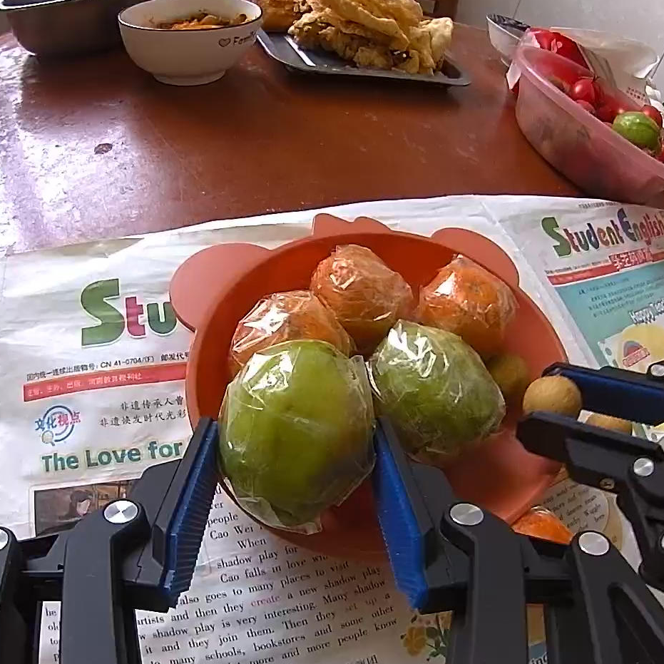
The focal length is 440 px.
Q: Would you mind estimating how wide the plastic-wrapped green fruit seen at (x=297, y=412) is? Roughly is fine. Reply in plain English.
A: 38 mm or so.
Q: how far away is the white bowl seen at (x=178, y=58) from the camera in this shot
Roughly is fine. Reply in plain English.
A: Around 268 mm.
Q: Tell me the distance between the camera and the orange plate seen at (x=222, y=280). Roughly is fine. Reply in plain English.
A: It's roughly 165 mm from the lens.
